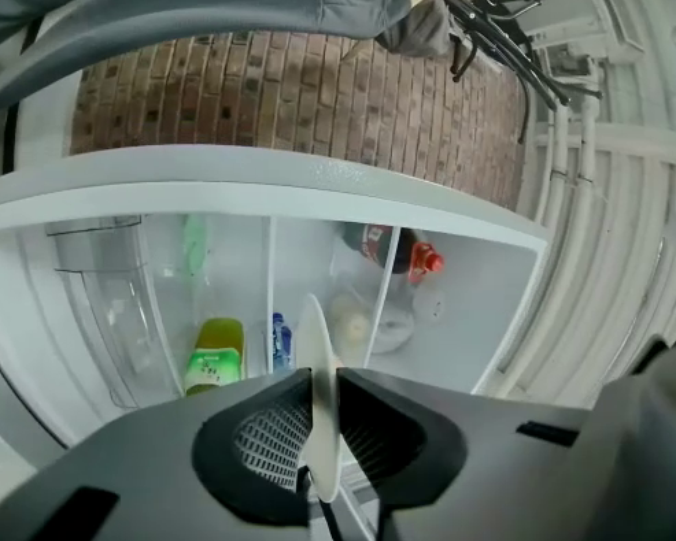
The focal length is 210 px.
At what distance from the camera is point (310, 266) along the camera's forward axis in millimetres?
600

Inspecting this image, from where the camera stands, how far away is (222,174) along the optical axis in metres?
0.098

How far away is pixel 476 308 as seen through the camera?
40.2 cm

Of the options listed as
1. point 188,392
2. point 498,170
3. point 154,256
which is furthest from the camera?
point 498,170

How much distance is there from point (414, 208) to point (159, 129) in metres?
0.729

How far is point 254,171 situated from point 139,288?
0.239m

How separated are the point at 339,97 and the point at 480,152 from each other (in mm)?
765

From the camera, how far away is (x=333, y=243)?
0.599 metres

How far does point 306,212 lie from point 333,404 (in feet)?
0.373

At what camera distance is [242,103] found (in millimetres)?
478

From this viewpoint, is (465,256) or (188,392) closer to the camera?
(188,392)

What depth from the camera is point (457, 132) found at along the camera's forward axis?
763 millimetres

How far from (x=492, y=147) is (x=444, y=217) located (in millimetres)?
1182

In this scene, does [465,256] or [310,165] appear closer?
[310,165]

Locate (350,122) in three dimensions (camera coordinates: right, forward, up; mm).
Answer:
(48, 616, 507)

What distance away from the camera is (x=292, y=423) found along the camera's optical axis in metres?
0.089

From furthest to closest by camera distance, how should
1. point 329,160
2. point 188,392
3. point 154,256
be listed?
1. point 154,256
2. point 188,392
3. point 329,160

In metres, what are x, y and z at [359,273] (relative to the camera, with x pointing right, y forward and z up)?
(0.071, 0.662, -0.009)

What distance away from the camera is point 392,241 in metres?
0.340

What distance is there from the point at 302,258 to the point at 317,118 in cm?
46.3

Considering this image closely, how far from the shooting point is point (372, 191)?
13.5 cm

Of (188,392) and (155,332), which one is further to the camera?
(188,392)

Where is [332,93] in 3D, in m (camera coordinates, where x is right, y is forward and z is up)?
(-0.011, 0.559, 0.589)
